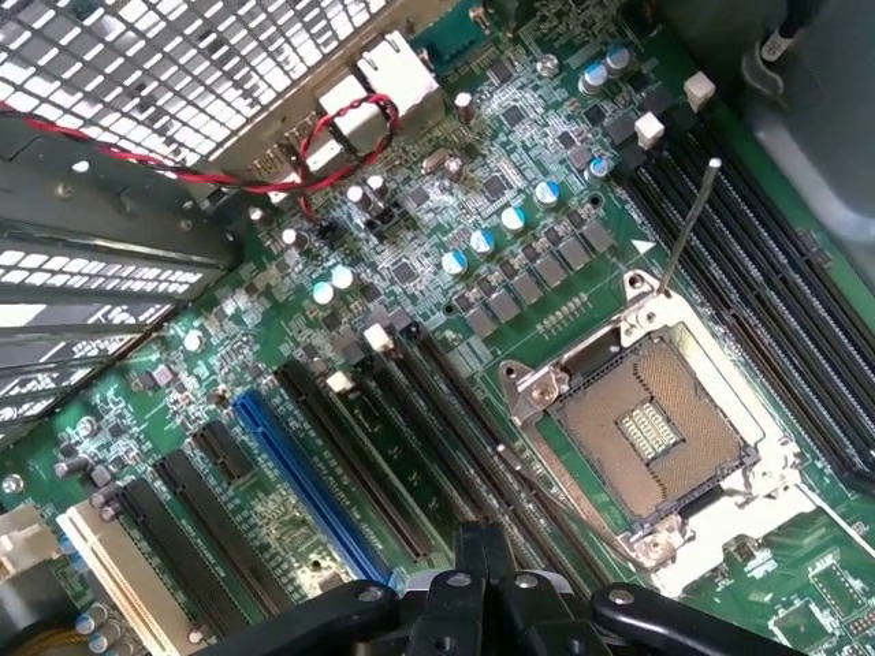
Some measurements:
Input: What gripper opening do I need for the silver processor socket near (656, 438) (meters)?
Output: 0.079 meters.
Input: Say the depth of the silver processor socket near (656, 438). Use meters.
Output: 0.199 meters.
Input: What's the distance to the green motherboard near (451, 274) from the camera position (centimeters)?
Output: 19.5 centimeters.
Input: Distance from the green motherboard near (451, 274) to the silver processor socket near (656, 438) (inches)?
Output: 3.8 inches.
